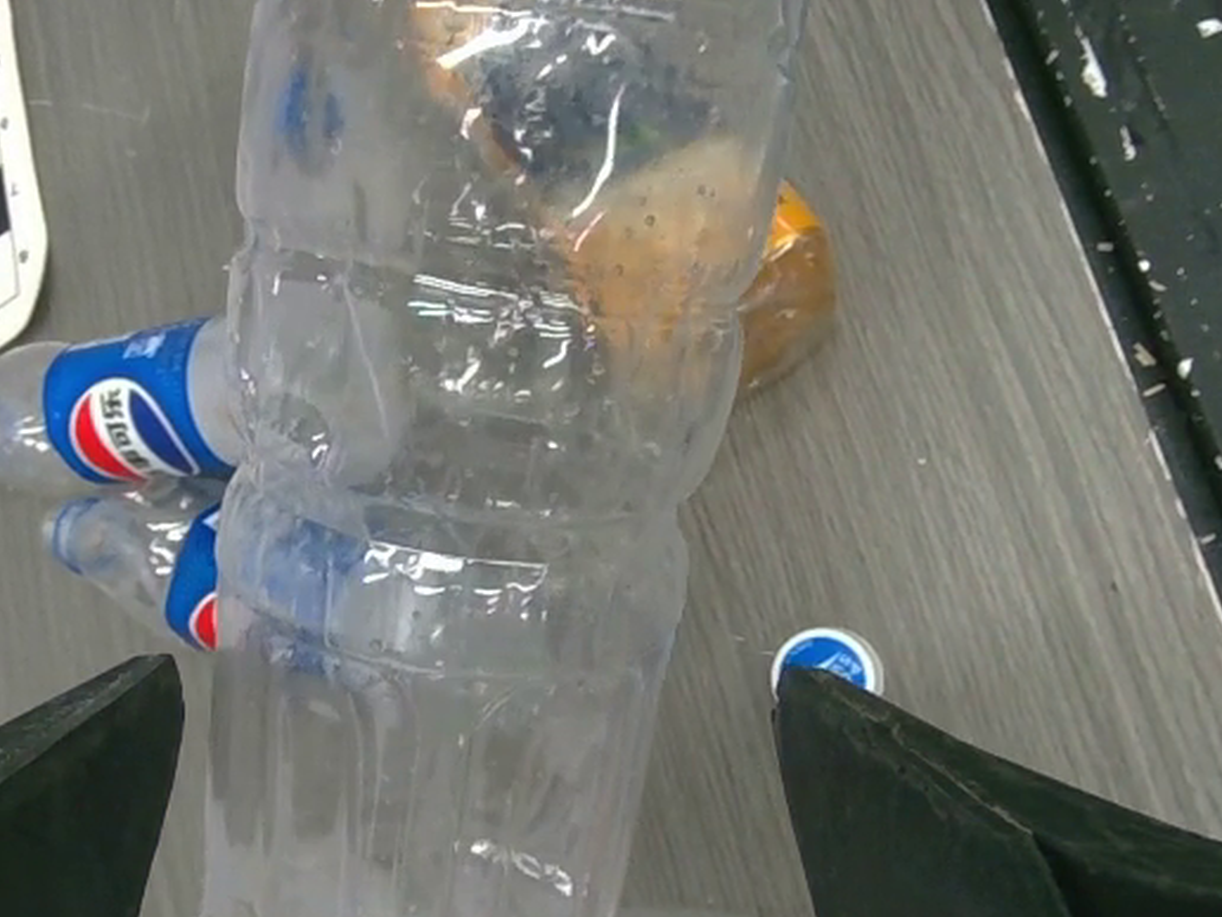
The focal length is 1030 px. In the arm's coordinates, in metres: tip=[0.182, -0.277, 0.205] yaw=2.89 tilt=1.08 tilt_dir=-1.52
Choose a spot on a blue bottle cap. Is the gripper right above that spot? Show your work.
Blue bottle cap: at (837, 645)
Spot straight below the gripper: (780, 691)
Gap right in the picture ≈ 0.018 m
Gap up in the picture ≈ 0.014 m
Picture right, in the arm's axes = (cos(yaw), sin(yaw)) = (cos(2.89), sin(2.89)) = (-0.969, 0.249)
Picture up, in the arm's axes = (-sin(yaw), cos(yaw)) = (-0.249, -0.969)
Move = gap right * picture right + gap up * picture up = 0.018 * (-0.969, 0.249) + 0.014 * (-0.249, -0.969) = (-0.021, -0.009) m
Target = tip + move = (0.182, -0.277) + (-0.021, -0.009) = (0.161, -0.286) m
Length of the move = sqrt((-0.021)^2 + (-0.009)^2) = 0.023 m
Lined up (within 0.02 m)? 0.023 >= 0.02, so no
